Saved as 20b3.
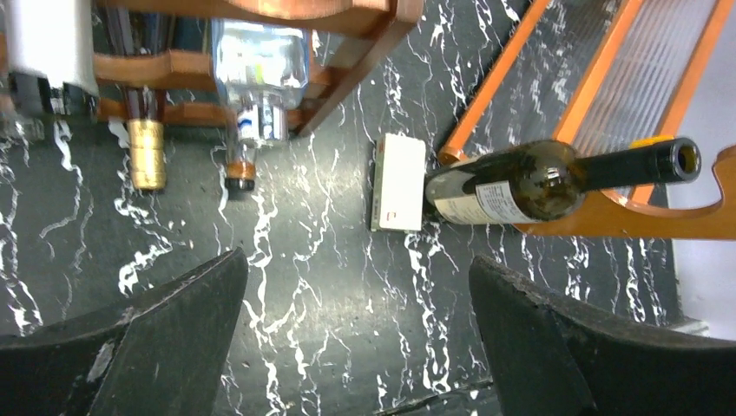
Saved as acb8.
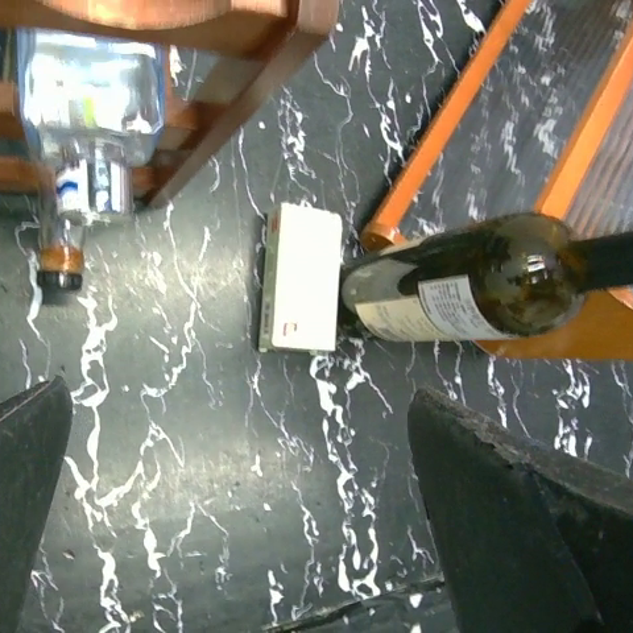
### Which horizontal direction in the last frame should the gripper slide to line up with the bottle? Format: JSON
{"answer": "right"}

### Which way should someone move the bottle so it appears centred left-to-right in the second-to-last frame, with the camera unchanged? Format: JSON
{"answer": "left"}

